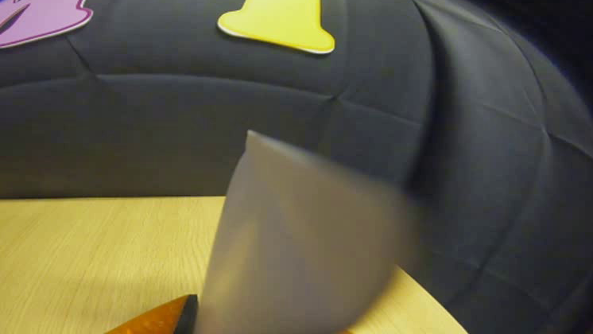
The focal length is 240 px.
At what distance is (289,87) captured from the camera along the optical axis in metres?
0.348

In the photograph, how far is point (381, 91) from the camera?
41.0 cm

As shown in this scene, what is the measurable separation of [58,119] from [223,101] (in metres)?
0.254

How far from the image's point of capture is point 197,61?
0.273 meters

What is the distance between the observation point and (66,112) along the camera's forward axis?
21.2 cm

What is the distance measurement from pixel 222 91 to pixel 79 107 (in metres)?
0.209

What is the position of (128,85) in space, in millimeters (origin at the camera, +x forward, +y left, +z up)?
(246, 206, 143)

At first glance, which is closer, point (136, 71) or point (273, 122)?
point (136, 71)

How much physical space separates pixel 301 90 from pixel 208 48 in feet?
0.505

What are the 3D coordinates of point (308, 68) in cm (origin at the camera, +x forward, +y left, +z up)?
(34.1, -3.0, 17.6)

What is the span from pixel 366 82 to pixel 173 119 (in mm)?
329

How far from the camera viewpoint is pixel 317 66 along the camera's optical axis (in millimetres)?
344

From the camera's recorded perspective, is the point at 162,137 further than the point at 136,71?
Yes

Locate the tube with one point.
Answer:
(292,264)

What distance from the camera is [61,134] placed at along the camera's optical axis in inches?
8.73

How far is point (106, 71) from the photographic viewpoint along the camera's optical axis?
0.219 meters

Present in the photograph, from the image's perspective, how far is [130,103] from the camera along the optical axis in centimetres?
26.1
